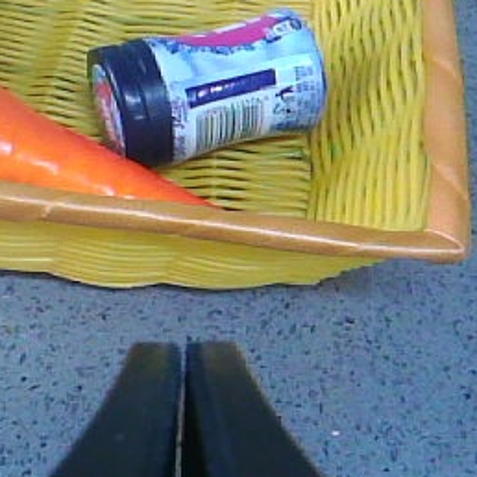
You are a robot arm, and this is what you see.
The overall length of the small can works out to 84 millimeters.
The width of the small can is 41 millimeters.
